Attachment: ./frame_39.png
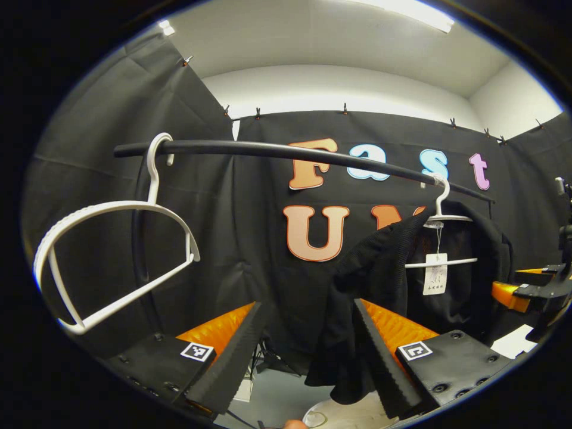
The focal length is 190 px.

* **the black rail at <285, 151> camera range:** 229 mm
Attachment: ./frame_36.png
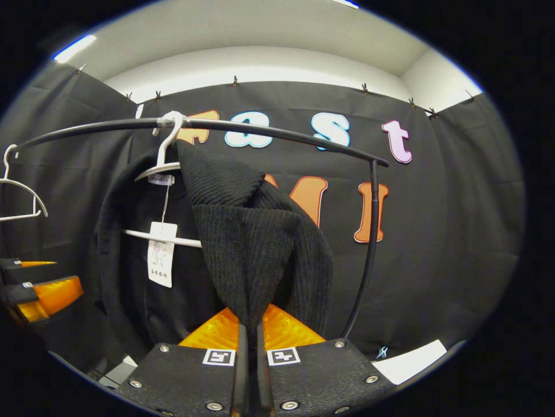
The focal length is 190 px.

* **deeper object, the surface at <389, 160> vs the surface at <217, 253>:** The surface at <389, 160>
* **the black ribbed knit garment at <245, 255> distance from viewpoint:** 126 mm
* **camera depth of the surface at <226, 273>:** 118 mm
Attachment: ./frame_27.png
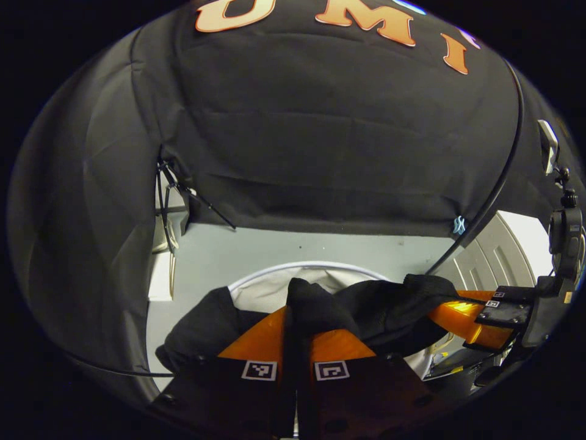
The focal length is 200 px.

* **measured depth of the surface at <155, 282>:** 630 mm
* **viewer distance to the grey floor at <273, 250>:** 843 mm
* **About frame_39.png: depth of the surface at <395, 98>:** 1068 mm
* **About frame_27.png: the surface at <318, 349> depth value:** 83 mm
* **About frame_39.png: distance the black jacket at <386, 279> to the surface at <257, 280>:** 917 mm
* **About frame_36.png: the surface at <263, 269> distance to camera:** 121 mm
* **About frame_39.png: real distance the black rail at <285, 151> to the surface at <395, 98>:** 1542 mm
